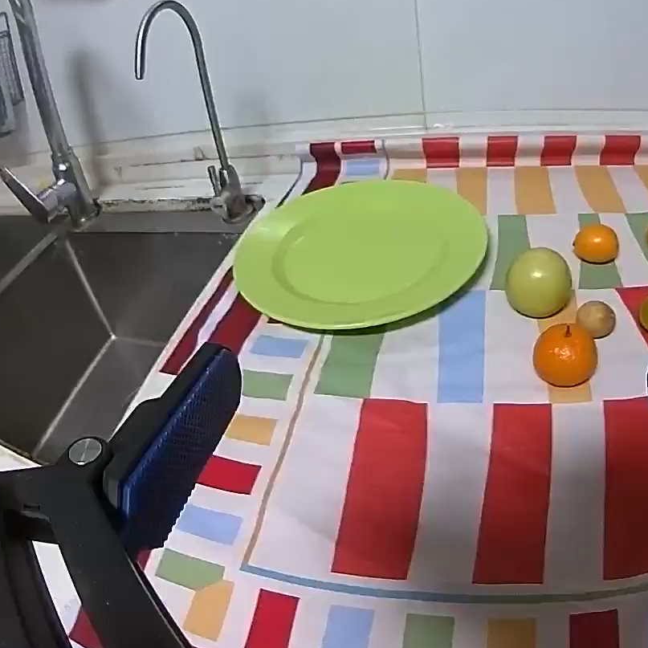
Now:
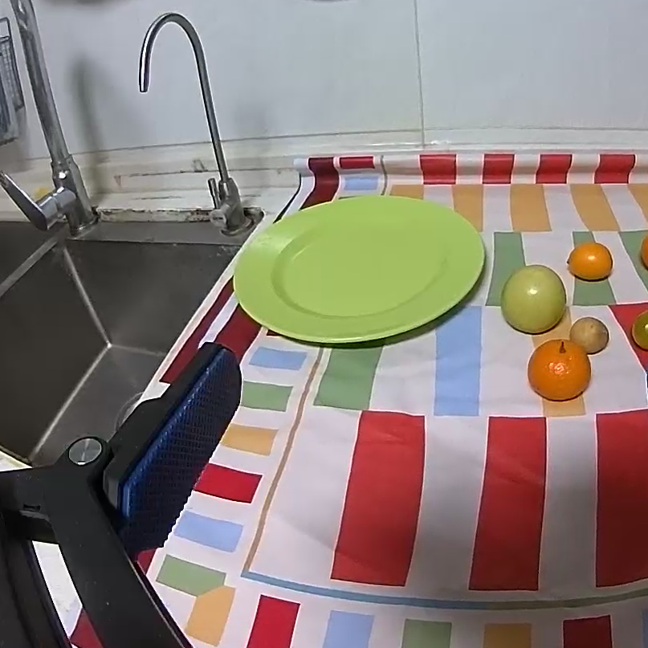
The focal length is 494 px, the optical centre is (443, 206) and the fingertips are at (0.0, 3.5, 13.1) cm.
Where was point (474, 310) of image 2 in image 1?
[477, 294]
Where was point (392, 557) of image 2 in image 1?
[393, 550]
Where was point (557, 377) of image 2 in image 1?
[562, 362]
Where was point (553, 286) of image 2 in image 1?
[558, 269]
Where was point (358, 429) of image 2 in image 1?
[359, 418]
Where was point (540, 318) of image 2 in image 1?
[544, 301]
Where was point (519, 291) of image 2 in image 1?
[524, 274]
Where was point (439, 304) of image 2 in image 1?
[441, 289]
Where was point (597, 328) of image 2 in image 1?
[604, 312]
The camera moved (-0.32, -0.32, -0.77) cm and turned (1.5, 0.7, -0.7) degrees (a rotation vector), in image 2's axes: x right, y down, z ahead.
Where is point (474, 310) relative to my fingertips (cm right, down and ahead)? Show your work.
Match in image 1: (477, 294)
Lens distortion: small
With the camera's turn undone = (477, 294) rotated by (-1.5, -0.7, 0.7) degrees = (470, 308)
Parallax in x = 470 − 474 = -4 px, too small to triangulate
Estimated depth ≈ 38.5 cm
Right of the camera = (x − centre x) × depth / focal length = (474 − 443) × 38.5 / 494 = 2.4 cm
Down from the camera = (y − centre y) × depth / focal length = (310 − 206) × 38.5 / 494 = 8.1 cm
From the fingertips = (right, down, depth) − fingertips = (2.4, 8.1, 38.5) − (0.0, 3.5, 13.1) = (2.4, 4.6, 25.4) cm
If I closed now, would that point be between the fingertips? no
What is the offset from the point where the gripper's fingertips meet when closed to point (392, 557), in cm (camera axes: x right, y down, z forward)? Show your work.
Match in image 1: (393, 550)
Lens distortion: too large to triangulate
Estimated depth ≈ 20.5 cm
Right of the camera ≈ -2.6 cm
Down from the camera ≈ 17.9 cm
From the fingertips = (right, down, depth) − fingertips = (-2.6, 17.9, 20.5) − (0.0, 3.5, 13.1) = (-2.6, 14.4, 7.4) cm
If I closed now, would that point be between the fingertips? no
